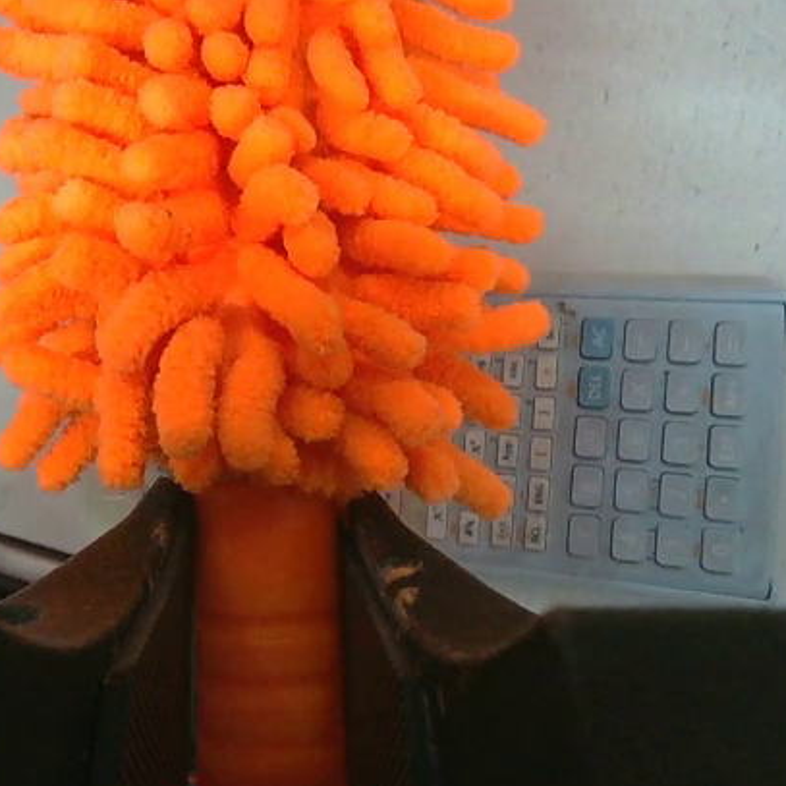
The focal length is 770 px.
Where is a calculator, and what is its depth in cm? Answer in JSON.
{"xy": [638, 460], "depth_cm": 19.5}
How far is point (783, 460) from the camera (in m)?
0.20
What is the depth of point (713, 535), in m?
0.19
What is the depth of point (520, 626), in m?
0.07
